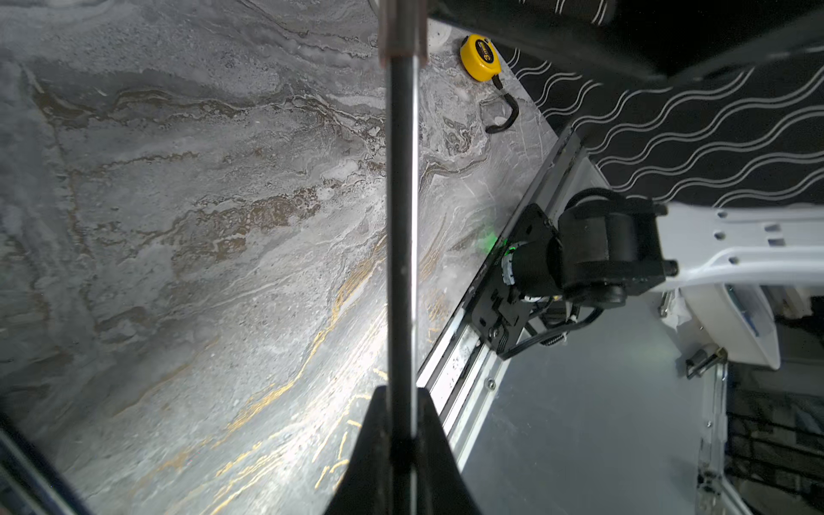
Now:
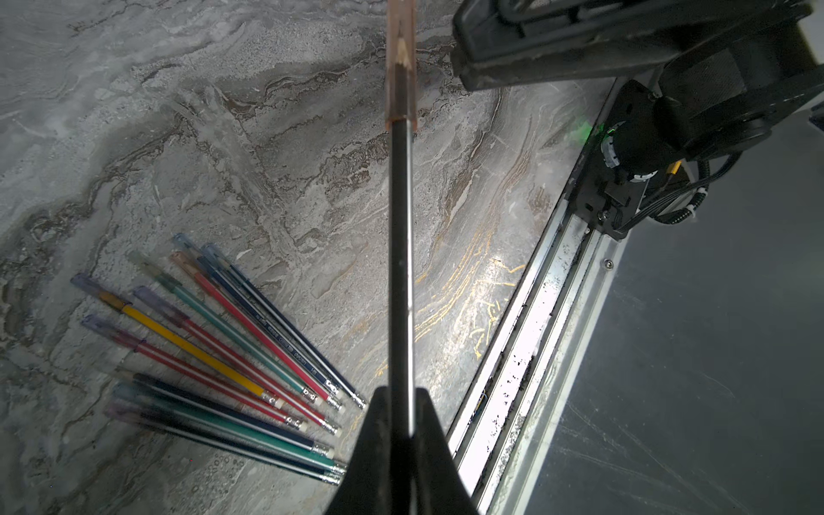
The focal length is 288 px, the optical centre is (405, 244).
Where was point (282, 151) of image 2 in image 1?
[117, 187]
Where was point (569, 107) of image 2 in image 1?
[481, 214]
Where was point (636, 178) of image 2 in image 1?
[526, 299]
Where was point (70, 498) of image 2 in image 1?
out of view
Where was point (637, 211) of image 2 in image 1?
[522, 332]
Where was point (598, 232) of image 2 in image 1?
[486, 347]
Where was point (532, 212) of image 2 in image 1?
[429, 318]
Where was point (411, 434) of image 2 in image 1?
on the gripper
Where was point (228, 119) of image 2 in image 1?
[32, 120]
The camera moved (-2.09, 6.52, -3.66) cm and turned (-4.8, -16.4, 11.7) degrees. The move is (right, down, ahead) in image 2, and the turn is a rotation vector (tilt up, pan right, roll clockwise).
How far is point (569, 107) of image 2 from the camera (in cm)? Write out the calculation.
Same point in image 1: (481, 214)
Lens distortion: small, but non-square pixels can throw off triangulation
Depth by eye ≈ 35.4 cm
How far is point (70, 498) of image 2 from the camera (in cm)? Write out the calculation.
Same point in image 1: out of view, so can't triangulate
Depth by eye ≈ 21.1 cm
